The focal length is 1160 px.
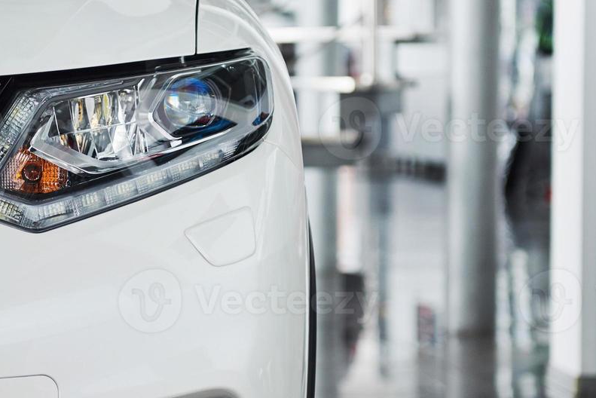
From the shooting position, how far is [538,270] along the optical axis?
5.66m

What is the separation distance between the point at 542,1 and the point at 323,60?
2492mm

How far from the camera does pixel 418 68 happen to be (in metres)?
13.1

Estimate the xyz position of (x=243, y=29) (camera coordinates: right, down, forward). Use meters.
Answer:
(-0.06, -0.18, 1.26)

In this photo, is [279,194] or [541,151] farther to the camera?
[541,151]

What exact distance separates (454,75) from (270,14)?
4.93 meters

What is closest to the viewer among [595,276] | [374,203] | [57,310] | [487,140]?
[57,310]

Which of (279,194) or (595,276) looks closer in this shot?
(279,194)

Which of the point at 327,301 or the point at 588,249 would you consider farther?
the point at 327,301

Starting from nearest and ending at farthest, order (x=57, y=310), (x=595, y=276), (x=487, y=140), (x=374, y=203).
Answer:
(x=57, y=310) → (x=595, y=276) → (x=487, y=140) → (x=374, y=203)

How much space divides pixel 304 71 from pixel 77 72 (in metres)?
8.68

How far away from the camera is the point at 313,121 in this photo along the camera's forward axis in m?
10.5

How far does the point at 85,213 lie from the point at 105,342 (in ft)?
0.41

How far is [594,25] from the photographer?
3178 millimetres

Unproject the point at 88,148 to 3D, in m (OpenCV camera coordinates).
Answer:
(-0.21, -0.05, 1.13)

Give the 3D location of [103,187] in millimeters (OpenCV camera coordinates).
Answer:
(-187, -11, 1110)

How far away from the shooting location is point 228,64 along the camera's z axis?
1202 mm

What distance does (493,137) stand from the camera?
3955 mm

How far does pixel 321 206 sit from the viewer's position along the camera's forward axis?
788 cm

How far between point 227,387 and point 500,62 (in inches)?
122

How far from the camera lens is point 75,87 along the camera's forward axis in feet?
3.71

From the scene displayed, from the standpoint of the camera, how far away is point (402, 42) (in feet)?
21.7

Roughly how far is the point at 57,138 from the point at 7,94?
0.07 m
